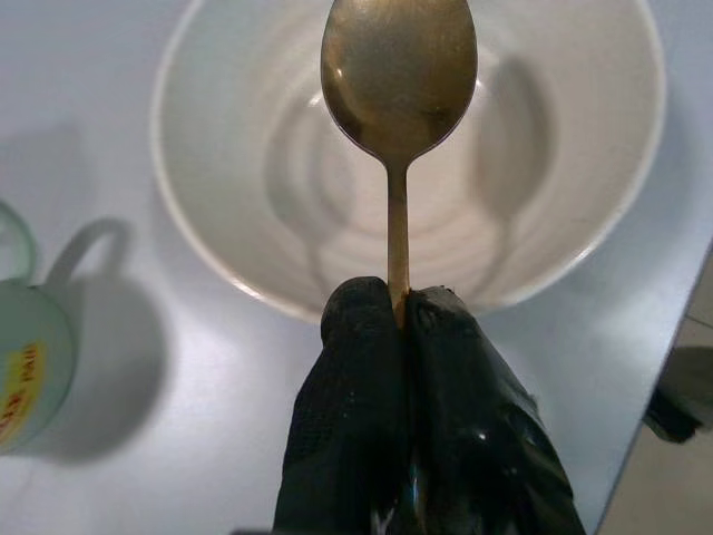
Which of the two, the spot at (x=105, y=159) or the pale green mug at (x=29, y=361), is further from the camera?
The spot at (x=105, y=159) is more distant.
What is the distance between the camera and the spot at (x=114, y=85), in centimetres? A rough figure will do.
It's about 23 cm away.
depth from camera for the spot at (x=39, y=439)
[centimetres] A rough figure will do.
20 cm or so.
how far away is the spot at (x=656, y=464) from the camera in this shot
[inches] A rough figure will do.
Roughly 7 in from the viewpoint.
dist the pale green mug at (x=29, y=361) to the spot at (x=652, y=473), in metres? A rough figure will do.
My estimate is 0.24 m.
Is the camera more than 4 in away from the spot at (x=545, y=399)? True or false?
true
